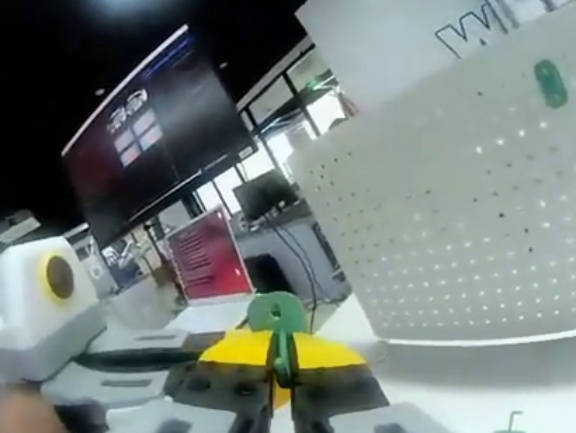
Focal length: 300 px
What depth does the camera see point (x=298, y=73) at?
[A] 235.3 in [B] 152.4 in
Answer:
[B]
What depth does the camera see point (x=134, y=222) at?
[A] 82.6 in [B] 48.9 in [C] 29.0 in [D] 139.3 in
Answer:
[C]
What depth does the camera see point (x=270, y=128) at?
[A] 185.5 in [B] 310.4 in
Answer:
[A]
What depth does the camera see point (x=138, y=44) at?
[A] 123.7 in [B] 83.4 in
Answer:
[B]
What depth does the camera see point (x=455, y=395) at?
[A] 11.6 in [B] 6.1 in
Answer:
[A]
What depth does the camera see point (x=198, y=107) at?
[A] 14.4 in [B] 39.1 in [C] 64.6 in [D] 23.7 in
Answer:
[D]
